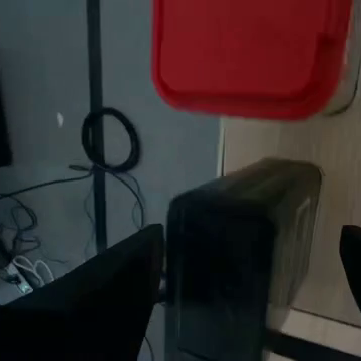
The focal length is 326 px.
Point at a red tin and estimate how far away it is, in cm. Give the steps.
Location: (250, 50)
Edge pixels: (152, 60), (343, 60)
Apparent span = 343 - 152 = 191 px
Physical span ≈ 4.2 cm
Depth = focal length × physical span / apparent span = 326 × 4.2 / 191 = 7.2 cm
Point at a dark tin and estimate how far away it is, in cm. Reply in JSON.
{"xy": [241, 255], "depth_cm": 8.0}
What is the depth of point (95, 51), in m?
1.325
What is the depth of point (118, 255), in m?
0.080
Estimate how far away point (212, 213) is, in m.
0.081
